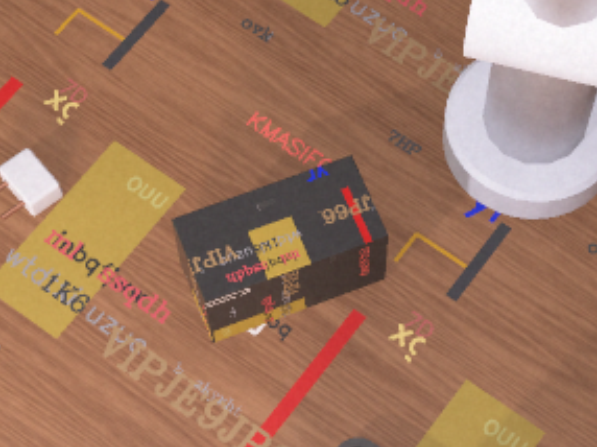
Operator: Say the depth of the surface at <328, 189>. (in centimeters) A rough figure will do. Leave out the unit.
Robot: 106
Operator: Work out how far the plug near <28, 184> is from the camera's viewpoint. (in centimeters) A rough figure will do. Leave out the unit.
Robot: 113
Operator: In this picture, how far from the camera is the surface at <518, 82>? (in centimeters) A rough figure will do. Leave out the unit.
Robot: 103
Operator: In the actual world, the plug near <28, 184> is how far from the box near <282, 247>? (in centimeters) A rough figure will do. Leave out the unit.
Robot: 19
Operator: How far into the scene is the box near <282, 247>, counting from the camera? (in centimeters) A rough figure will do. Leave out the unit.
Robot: 105
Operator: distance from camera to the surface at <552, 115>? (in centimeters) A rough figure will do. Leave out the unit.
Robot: 105
